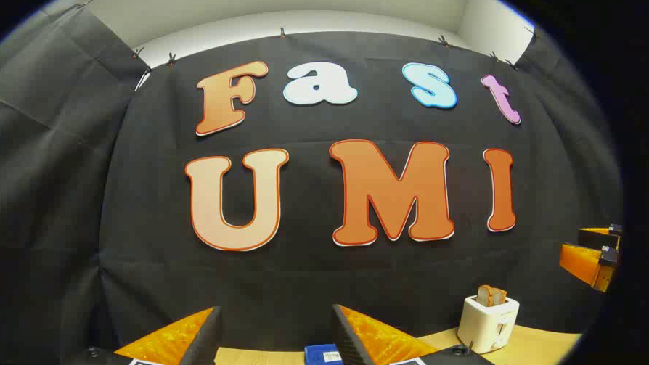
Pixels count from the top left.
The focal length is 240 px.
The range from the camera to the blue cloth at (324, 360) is 44.4 cm.
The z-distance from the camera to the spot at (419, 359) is 6.1 cm.
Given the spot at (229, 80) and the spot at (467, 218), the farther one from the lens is the spot at (229, 80).
